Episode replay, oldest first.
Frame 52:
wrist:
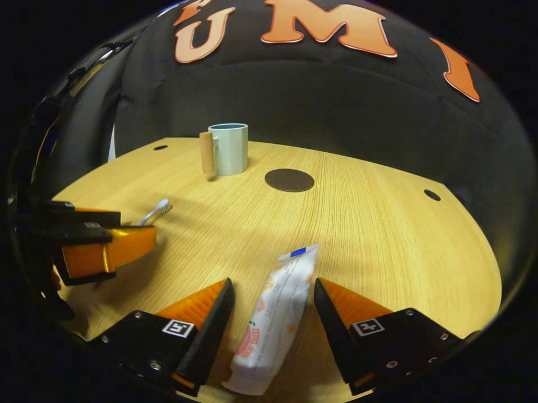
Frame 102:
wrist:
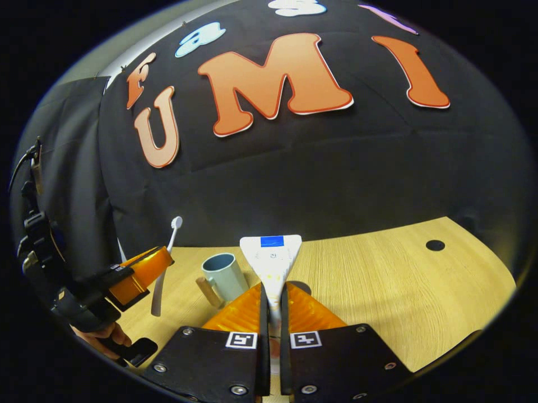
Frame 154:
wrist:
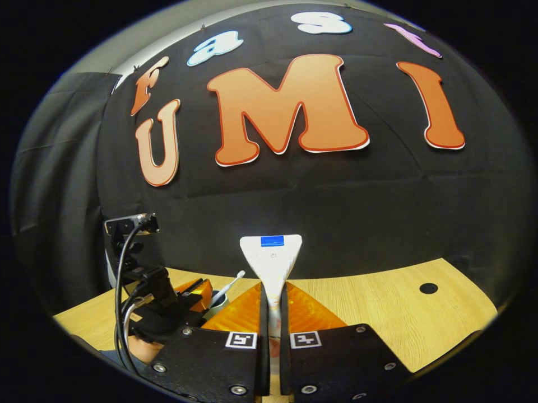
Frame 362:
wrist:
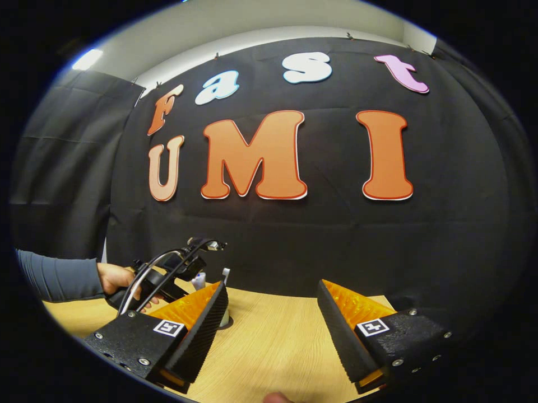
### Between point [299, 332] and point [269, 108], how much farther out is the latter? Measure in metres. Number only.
0.188

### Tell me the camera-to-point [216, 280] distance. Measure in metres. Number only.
0.606

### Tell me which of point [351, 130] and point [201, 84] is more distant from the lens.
point [201, 84]

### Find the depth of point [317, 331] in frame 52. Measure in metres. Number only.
0.103

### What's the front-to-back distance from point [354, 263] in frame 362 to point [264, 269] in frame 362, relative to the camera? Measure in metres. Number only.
0.097

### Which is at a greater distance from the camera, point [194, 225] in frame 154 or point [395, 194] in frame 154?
point [194, 225] in frame 154

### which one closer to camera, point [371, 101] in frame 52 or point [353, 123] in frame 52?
point [371, 101] in frame 52

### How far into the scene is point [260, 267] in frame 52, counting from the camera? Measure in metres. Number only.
0.165

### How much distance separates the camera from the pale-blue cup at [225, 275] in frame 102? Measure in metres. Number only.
0.304

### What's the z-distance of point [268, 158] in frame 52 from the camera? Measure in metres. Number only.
0.432

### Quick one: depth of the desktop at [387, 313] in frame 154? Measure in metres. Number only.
0.234

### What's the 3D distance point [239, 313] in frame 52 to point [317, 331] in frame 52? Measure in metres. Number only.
0.066

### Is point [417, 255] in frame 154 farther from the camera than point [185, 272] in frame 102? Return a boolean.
False

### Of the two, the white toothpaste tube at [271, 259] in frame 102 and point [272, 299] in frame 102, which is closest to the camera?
point [272, 299] in frame 102

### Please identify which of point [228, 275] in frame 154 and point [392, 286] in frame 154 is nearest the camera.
point [392, 286] in frame 154

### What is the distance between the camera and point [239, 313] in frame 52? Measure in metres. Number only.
0.120

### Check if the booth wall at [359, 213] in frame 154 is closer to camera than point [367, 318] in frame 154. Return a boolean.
False

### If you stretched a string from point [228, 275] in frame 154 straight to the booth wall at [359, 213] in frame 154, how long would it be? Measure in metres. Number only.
0.460

